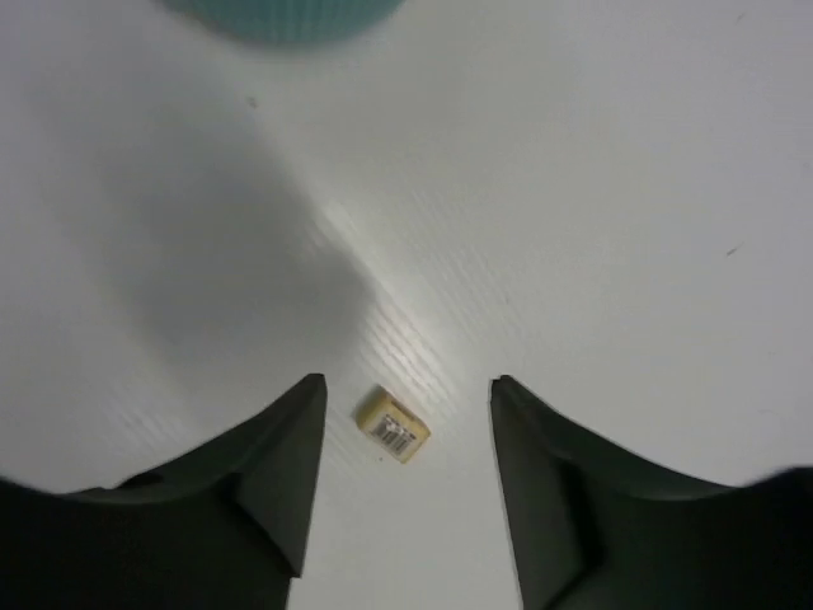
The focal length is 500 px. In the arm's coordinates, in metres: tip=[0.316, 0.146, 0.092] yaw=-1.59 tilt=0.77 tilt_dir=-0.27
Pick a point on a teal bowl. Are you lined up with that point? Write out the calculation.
Teal bowl: at (249, 19)
Where the gripper would land if lowered straight down: (356, 329)
Gap right in the picture ≈ -0.044 m
Gap up in the picture ≈ 0.124 m
Picture right, in the arm's axes = (cos(yaw), sin(yaw)) = (cos(-1.59), sin(-1.59)) = (-0.019, -1.000)
Picture up, in the arm's axes = (-sin(yaw), cos(yaw)) = (1.000, -0.019)
Move = gap right × picture right + gap up × picture up = -0.044 × (-0.019, -1.000) + 0.124 × (1.000, -0.019) = (0.125, 0.042) m
Target = tip + move = (0.316, 0.146) + (0.125, 0.042) = (0.441, 0.188) m
Length of the move = √(0.125² + 0.042²) = 0.132 m
Lined up (within 0.02 m)? 0.132 ≥ 0.02, so no
